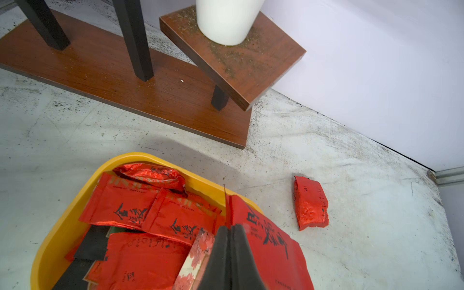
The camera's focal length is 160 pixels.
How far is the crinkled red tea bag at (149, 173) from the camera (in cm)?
21.7
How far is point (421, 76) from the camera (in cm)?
30.8
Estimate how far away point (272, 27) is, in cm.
24.9
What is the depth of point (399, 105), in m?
0.364
